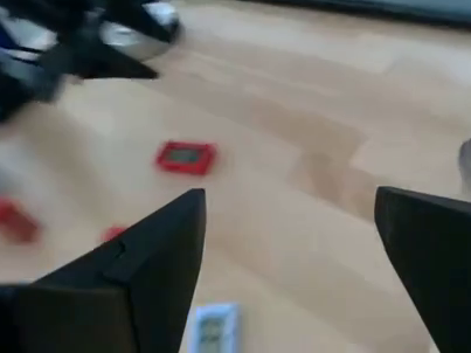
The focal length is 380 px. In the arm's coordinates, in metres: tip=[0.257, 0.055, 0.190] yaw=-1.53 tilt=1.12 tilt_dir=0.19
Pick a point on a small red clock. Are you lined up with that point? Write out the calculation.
Small red clock: at (185, 158)
Going straight down, the gripper lands: below the image
Error right in the image ≈ -0.157 m
Error up in the image ≈ 0.213 m
Image right, in the arm's axes = (cos(yaw), sin(yaw)) = (cos(-1.53), sin(-1.53)) = (0.041, -0.999)
Image up, in the arm's axes = (-sin(yaw), cos(yaw)) = (0.999, 0.041)
Move = error right × image right + error up × image up = -0.157 × (0.041, -0.999) + 0.213 × (0.999, 0.041) = (0.206, 0.166) m
Goal = tip + move = (0.257, 0.055) + (0.206, 0.166) = (0.463, 0.221) m
Distance to move = √(0.206² + 0.166²) = 0.265 m
Lined up (within 0.02 m)? 0.265 ≥ 0.02, so no
